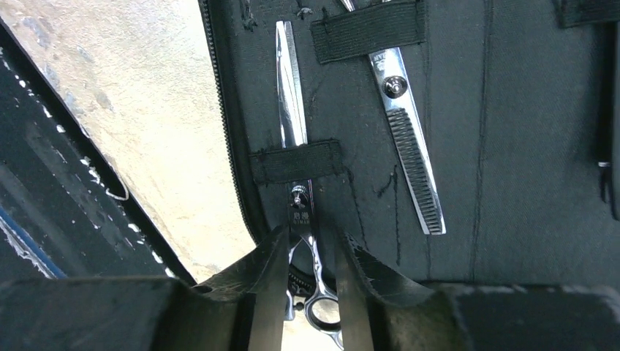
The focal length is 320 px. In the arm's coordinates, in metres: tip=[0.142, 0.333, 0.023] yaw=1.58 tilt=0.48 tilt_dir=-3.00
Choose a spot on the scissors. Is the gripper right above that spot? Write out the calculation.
Scissors: at (302, 219)
Going straight down, the gripper lands at: (312, 233)
Gap right in the image ≈ -0.005 m
Gap up in the image ≈ 0.007 m
Image right, in the arm's axes = (cos(yaw), sin(yaw)) = (cos(1.58), sin(1.58)) = (-0.009, 1.000)
Image up, in the arm's axes = (-sin(yaw), cos(yaw)) = (-1.000, -0.009)
Move = gap right · image right + gap up · image up = -0.005 · (-0.009, 1.000) + 0.007 · (-1.000, -0.009) = (-0.007, -0.005) m
New position = tip + move = (0.142, 0.333) + (-0.007, -0.005) = (0.135, 0.328) m
Length of the move = √((-0.007)² + (-0.005)²) = 0.009 m
Lined up (within 0.02 m)? 0.009 < 0.02, so yes
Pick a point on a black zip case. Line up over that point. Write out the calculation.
Black zip case: at (511, 61)
Going straight down, the gripper lands at: (312, 233)
Gap right in the image ≈ 0.076 m
Gap up in the image ≈ 0.076 m
Image right, in the arm's axes = (cos(yaw), sin(yaw)) = (cos(1.58), sin(1.58)) = (-0.009, 1.000)
Image up, in the arm's axes = (-sin(yaw), cos(yaw)) = (-1.000, -0.009)
Move = gap right · image right + gap up · image up = 0.076 · (-0.009, 1.000) + 0.076 · (-1.000, -0.009) = (-0.077, 0.075) m
New position = tip + move = (0.142, 0.333) + (-0.077, 0.075) = (0.065, 0.408) m
Length of the move = √((-0.077)² + 0.075²) = 0.107 m
Lined up before the move (within 0.02 m)? 0.107 ≥ 0.02, so no
